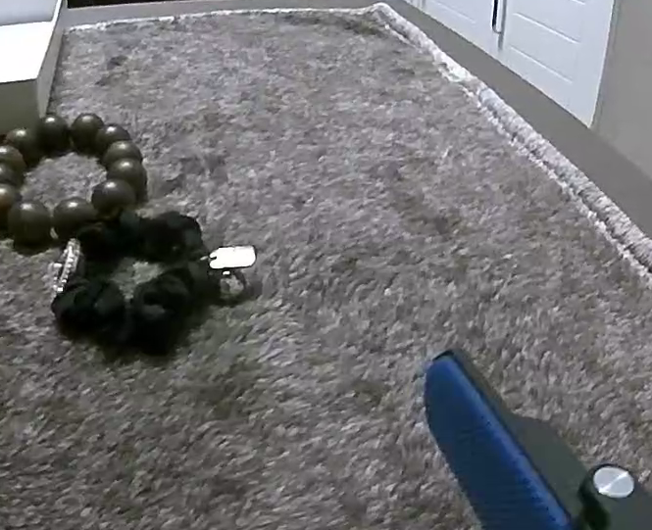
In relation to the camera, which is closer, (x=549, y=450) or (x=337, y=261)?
(x=549, y=450)

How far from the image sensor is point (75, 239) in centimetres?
20.8

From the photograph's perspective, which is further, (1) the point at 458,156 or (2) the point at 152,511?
(1) the point at 458,156

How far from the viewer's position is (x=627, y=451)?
0.177 meters

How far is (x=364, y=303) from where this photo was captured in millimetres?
223

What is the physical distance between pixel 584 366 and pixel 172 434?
0.472ft

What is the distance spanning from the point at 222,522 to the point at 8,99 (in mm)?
249

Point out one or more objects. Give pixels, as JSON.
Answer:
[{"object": "black scrunchie", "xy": [138, 285]}]

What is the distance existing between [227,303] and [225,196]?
0.240 feet

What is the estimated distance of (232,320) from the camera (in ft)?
0.674

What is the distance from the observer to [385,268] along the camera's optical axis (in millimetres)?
240

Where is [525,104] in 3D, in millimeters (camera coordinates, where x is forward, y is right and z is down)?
(404, 146, -107)

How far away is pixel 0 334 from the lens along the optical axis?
18.6cm

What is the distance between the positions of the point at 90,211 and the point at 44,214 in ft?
0.063

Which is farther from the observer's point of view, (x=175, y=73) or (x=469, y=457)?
(x=175, y=73)

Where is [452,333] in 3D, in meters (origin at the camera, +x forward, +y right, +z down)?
(0.215, 0.046, 0.025)

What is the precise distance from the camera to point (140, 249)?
224mm

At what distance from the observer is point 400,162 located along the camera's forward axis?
30.6cm
